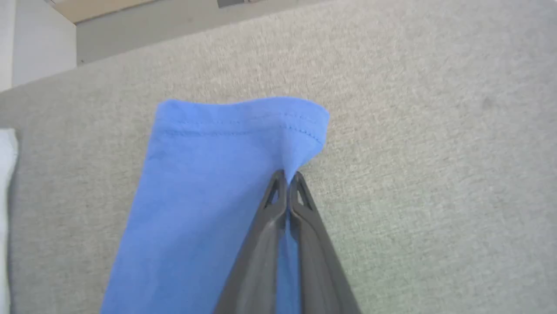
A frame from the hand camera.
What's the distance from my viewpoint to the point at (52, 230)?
10.9 cm
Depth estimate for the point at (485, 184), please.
11.7 cm
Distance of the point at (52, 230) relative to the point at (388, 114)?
19.5 cm
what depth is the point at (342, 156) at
11.4 cm
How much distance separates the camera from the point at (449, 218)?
10.9 cm
